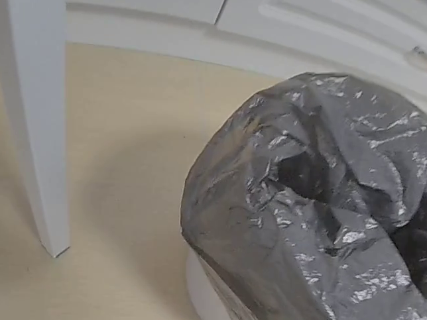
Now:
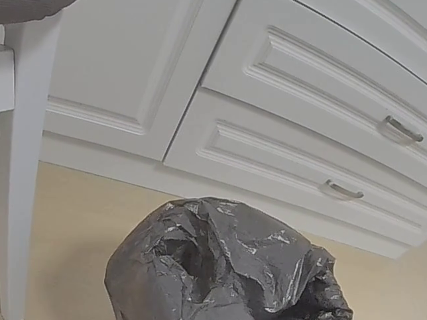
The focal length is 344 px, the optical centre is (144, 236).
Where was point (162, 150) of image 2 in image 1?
[214, 9]
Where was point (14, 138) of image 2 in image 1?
out of view
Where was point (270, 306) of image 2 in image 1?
[400, 220]
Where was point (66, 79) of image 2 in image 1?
out of view
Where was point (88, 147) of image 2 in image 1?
[118, 15]
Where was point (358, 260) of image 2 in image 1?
out of view
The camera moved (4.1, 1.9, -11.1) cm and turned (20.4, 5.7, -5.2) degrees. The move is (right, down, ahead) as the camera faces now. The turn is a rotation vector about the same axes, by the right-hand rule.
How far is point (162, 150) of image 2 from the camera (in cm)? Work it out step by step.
Same point in image 1: (214, 9)
Lens distortion: too large to triangulate
Estimated depth ≈ 64.2 cm
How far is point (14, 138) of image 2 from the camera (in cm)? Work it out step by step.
Same point in image 1: out of view, so can't triangulate
Estimated depth ≈ 23.0 cm
